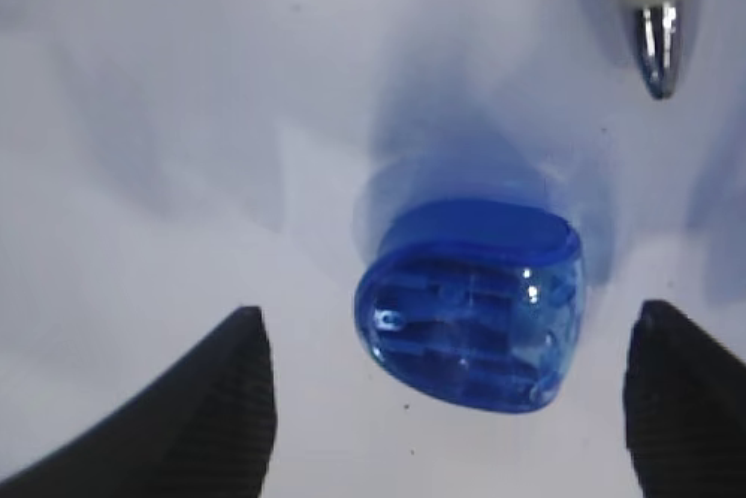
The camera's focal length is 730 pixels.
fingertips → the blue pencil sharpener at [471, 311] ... 0.7cm
